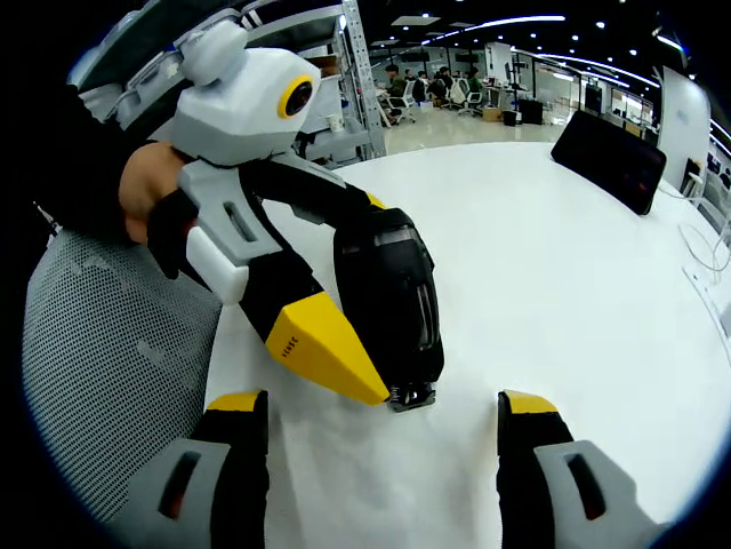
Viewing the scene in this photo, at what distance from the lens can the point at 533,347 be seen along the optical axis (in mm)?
138

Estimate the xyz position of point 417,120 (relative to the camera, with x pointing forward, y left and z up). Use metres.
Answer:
(3.652, -0.756, 2.908)

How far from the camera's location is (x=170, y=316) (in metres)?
0.181

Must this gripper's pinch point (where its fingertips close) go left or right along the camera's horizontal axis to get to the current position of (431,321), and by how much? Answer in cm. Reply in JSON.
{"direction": "right", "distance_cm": 2.1}

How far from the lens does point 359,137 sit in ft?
2.667

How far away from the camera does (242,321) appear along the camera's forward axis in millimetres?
204

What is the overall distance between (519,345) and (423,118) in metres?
4.784

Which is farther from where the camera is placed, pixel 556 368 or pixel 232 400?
pixel 556 368

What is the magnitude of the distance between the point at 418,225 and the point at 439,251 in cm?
4.7

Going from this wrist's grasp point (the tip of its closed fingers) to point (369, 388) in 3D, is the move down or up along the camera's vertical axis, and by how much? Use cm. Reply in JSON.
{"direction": "up", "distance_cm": 2.3}

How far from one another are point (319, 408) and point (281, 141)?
17.3 cm

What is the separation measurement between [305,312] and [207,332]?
0.209 metres

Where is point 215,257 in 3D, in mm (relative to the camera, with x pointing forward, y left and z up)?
(75, 59, 9)

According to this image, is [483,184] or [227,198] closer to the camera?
[227,198]

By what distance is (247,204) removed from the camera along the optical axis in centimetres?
9.8

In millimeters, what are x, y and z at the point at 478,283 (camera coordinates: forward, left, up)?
(185, -83, -1)

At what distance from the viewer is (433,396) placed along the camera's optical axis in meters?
0.125

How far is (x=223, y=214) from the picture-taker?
3.30 inches

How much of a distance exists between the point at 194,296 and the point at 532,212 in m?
0.399

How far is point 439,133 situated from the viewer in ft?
9.577

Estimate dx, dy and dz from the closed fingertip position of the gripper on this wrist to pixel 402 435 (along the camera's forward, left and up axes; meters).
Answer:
(-0.005, -0.012, -0.028)

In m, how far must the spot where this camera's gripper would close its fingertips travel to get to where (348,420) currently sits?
0.032

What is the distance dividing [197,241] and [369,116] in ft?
2.939

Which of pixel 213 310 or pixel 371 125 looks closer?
pixel 213 310

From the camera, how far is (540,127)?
2.970m

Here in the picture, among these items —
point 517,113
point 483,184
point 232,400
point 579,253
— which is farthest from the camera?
point 517,113

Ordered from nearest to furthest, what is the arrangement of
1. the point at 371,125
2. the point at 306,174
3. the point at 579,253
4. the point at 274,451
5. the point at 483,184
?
the point at 274,451 < the point at 306,174 < the point at 579,253 < the point at 483,184 < the point at 371,125
